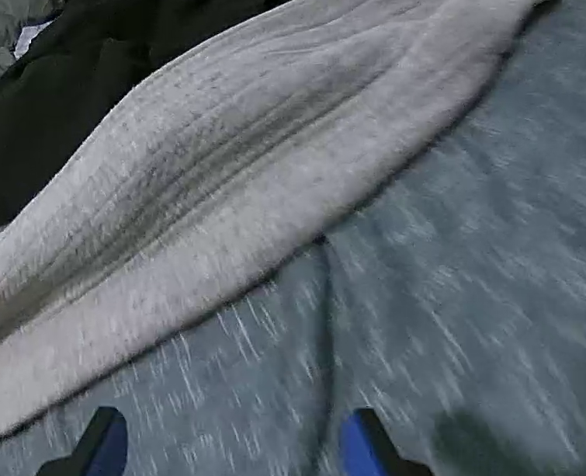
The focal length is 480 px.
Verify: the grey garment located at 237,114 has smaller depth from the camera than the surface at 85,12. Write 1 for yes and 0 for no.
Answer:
1
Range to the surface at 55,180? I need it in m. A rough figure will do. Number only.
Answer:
0.26
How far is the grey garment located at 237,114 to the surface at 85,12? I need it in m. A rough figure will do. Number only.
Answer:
0.24
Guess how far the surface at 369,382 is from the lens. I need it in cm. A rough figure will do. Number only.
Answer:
18
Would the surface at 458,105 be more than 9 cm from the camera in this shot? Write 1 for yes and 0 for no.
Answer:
1
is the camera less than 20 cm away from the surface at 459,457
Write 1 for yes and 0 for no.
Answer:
1
